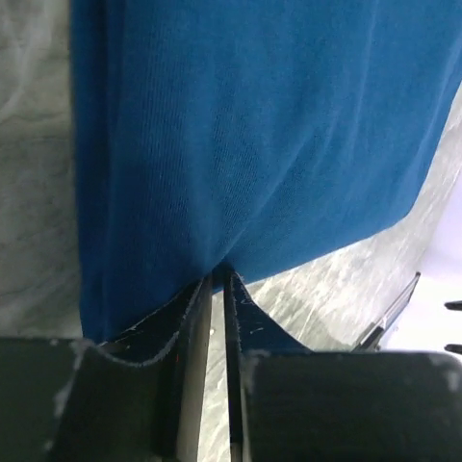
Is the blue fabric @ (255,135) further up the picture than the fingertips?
yes
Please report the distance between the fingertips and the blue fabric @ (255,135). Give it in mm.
58
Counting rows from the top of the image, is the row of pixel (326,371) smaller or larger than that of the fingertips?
larger
